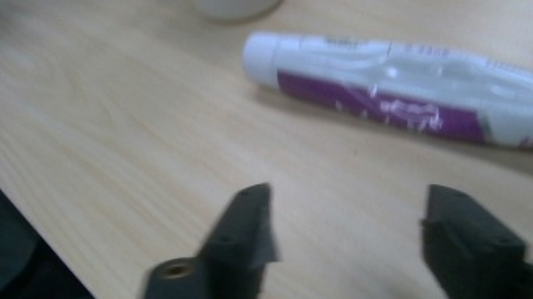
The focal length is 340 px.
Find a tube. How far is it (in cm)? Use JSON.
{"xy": [447, 96], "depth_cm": 14.7}
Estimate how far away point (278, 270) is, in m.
0.14
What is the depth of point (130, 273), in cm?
14.7
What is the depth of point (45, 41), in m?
0.26
